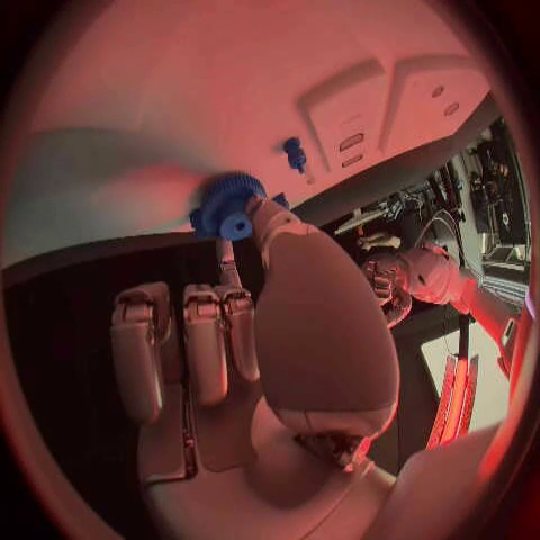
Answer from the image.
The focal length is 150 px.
The range from the camera to the spot at pixel x=287, y=136 is 9.0 centimetres.
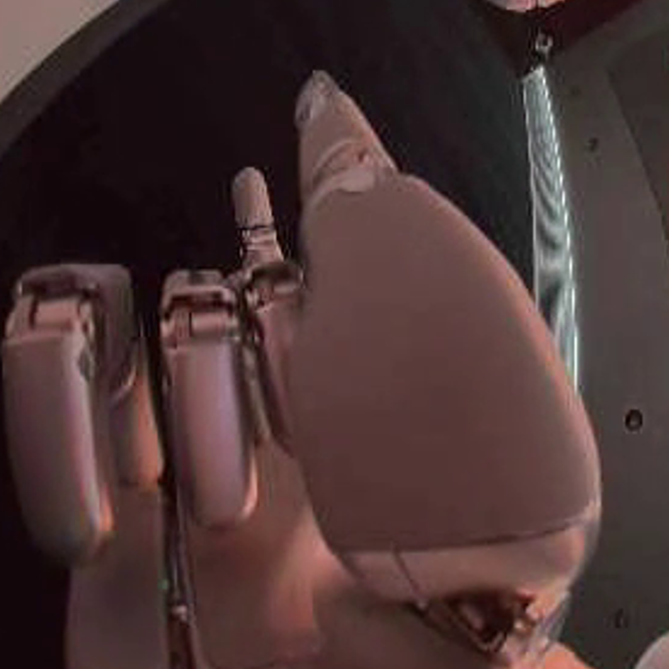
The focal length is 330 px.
The range from the camera to the spot at pixel x=519, y=23 is 177.7 centimetres.
